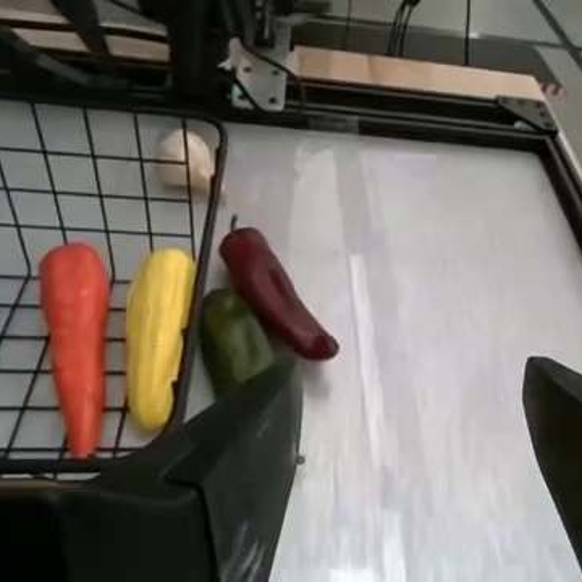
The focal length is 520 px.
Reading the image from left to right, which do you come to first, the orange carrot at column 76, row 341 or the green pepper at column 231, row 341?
the orange carrot

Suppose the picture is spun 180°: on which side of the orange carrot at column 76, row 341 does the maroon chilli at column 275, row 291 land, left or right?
left

